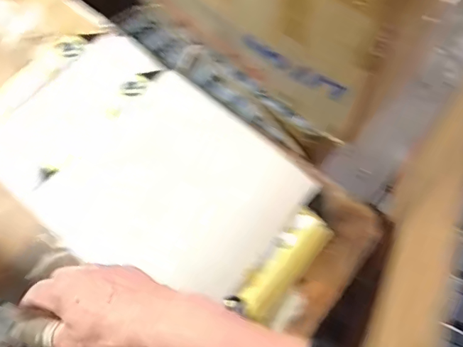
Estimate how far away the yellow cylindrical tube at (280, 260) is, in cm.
55.9
